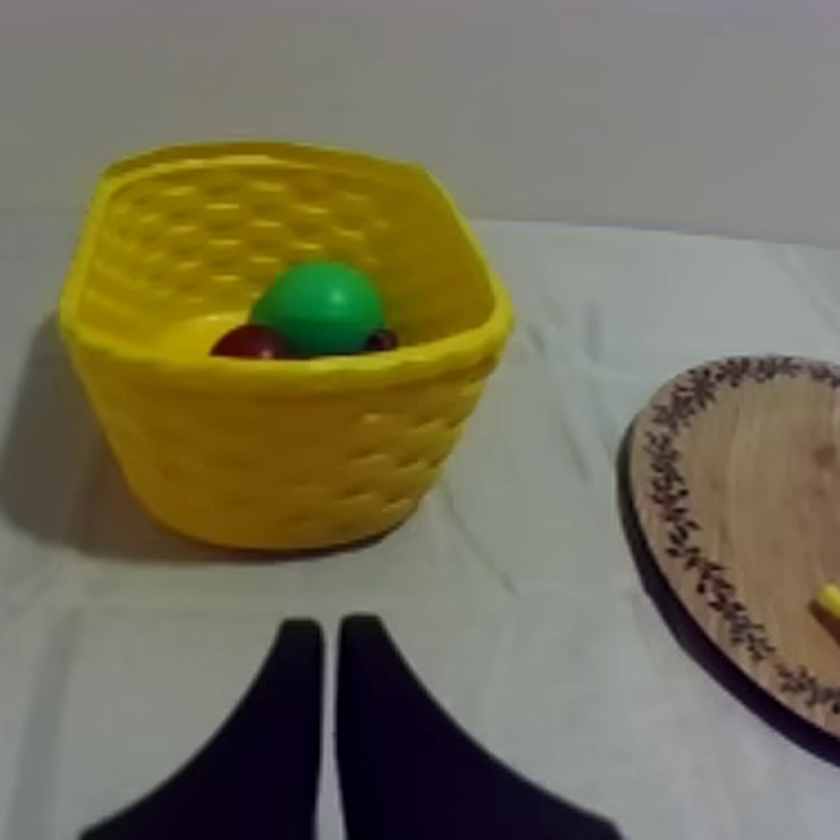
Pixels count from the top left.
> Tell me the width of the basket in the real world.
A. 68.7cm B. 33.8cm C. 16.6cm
C
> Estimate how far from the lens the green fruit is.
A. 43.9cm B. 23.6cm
A
